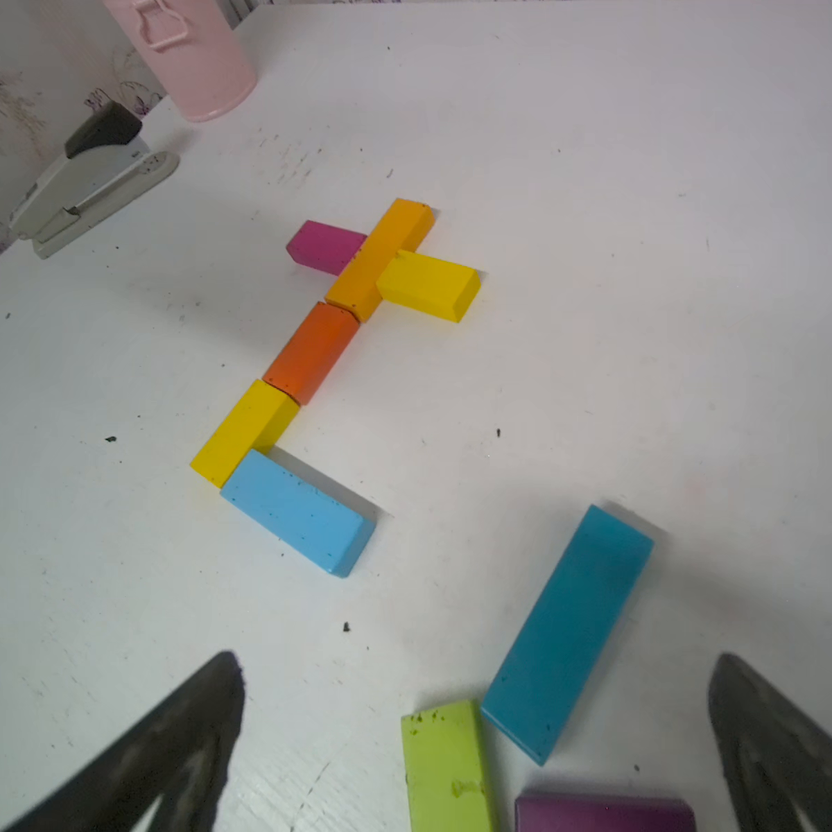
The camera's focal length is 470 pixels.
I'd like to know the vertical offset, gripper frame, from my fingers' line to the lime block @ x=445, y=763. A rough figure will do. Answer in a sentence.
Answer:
To bring the jaws onto the lime block @ x=445, y=763 vertically in the wrist view, the gripper should travel 0.10 m down.
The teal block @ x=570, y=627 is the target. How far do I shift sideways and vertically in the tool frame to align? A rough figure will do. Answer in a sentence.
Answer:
To line the gripper up with the teal block @ x=570, y=627 in its own frame, it should move 0.04 m right and 0.07 m down.
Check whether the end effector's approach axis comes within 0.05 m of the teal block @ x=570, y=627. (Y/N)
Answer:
N
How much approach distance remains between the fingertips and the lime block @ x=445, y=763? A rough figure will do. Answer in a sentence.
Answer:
Only counting the approach direction, the lime block @ x=445, y=763 is forward of the fingertip plane by 0.04 m.
